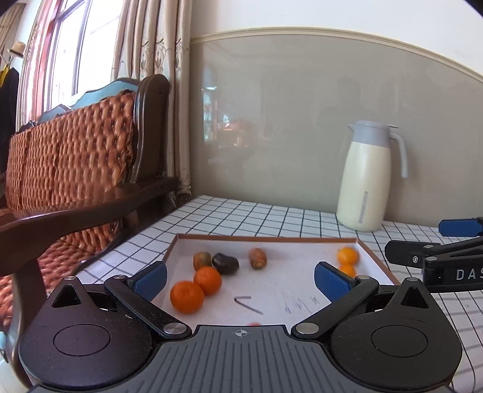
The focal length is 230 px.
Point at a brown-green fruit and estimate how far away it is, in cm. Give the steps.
Pixel: (201, 260)
Edge pixels: (192, 263), (211, 257)
Apparent size = √((211 − 192)² + (263 − 257)²) = 20 px
Actual size ≈ 3.1 cm
Depth = focal length × actual size / apparent size = 230 × 3.1 / 20 = 35.6 cm
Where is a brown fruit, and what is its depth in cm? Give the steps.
Pixel: (257, 258)
Edge pixels: (254, 247), (261, 269)
Apparent size = √((261 − 254)² + (269 − 247)²) = 23 px
Actual size ≈ 3.7 cm
Depth = focal length × actual size / apparent size = 230 × 3.7 / 23 = 37.0 cm
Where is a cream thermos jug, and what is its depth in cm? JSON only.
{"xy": [370, 177], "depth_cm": 47.2}
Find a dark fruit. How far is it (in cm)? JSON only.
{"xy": [225, 264], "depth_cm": 33.8}
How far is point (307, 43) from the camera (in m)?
0.529
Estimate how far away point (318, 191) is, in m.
0.665
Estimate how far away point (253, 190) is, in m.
0.733
